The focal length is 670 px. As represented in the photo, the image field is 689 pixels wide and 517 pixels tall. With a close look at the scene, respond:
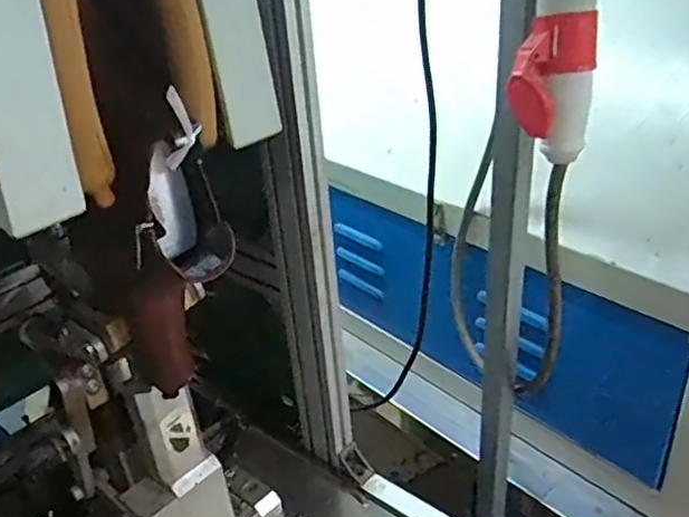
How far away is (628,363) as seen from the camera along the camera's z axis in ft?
2.687

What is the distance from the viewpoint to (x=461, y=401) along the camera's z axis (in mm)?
1092

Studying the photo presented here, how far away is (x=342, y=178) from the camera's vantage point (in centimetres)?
106.1

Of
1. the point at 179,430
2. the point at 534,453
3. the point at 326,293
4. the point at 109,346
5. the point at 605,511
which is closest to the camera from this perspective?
the point at 109,346

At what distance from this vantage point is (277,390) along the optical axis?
37.65 inches

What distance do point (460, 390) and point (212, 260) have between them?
2.403 feet

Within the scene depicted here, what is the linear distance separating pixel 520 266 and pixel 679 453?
11.65 inches

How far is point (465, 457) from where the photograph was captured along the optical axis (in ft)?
3.324

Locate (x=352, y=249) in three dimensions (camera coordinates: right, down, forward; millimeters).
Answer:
(13, -14, 1157)

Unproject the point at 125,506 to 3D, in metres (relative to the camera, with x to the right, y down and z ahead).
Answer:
(-0.215, 0.244, 0.643)

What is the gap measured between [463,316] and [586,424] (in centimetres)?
22.3

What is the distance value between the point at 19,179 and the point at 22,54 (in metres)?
0.064

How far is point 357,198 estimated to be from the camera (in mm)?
1080

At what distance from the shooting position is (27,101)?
35.6 centimetres

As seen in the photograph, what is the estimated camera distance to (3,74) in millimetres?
345

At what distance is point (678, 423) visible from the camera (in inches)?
31.30

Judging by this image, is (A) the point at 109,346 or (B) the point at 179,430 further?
(B) the point at 179,430

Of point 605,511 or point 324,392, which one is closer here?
point 324,392

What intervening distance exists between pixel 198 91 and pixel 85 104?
8.4cm

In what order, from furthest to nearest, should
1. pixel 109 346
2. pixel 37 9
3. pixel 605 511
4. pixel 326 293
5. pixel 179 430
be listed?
pixel 605 511
pixel 326 293
pixel 179 430
pixel 109 346
pixel 37 9

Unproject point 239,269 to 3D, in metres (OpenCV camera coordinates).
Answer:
(-0.117, 0.013, 0.750)

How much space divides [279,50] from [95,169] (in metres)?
0.242

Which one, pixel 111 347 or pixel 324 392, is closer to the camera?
pixel 111 347
